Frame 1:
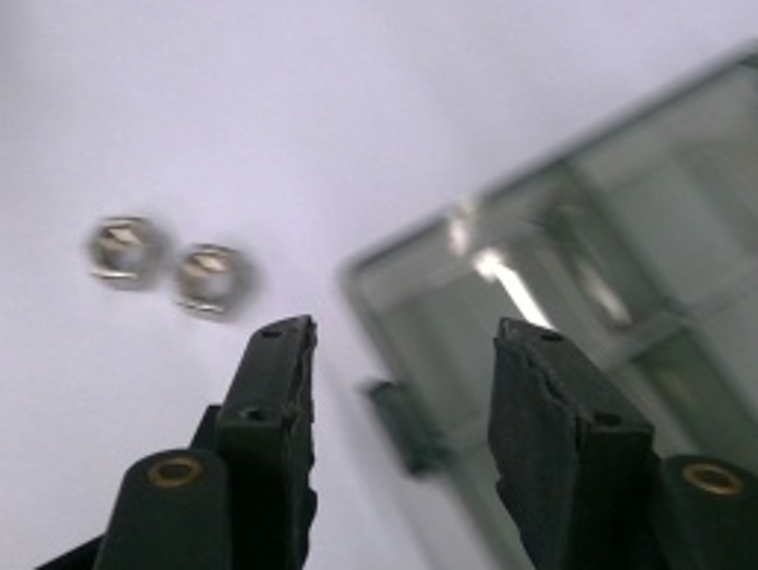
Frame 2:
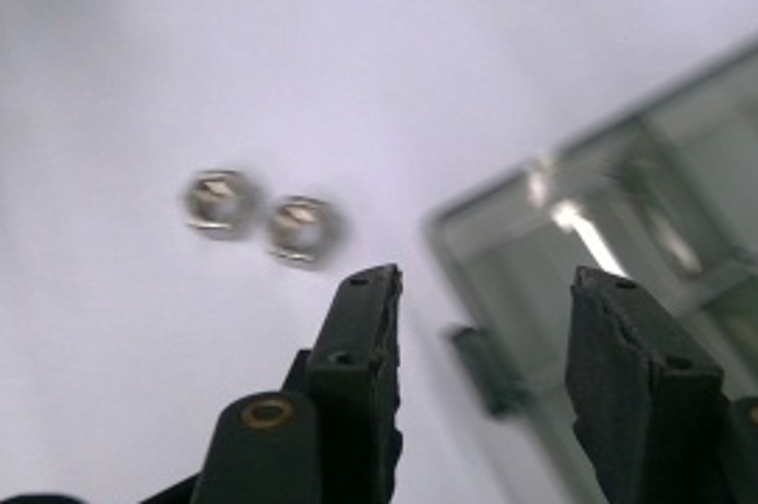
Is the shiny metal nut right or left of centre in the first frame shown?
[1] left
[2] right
1
